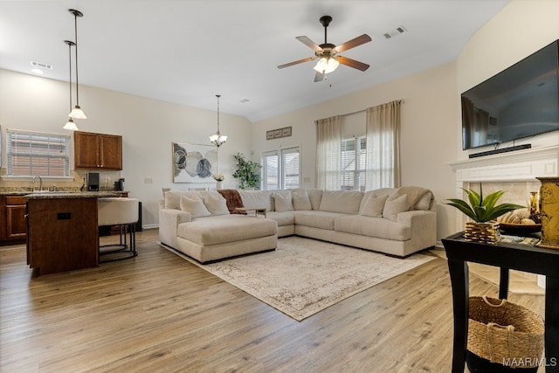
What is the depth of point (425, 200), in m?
4.250
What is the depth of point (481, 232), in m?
1.209
